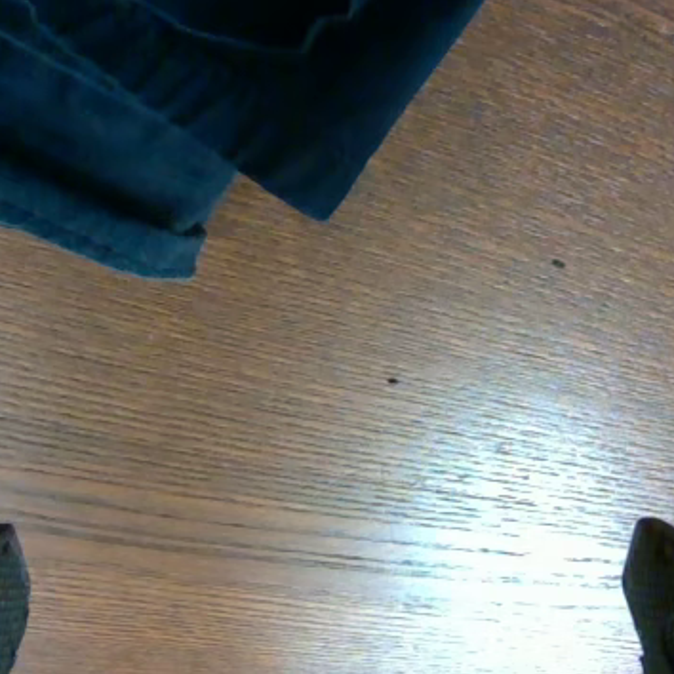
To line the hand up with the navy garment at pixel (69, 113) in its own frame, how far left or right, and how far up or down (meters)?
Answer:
left: 0.042, then up: 0.061
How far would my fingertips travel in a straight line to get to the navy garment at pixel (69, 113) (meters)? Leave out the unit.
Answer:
0.082
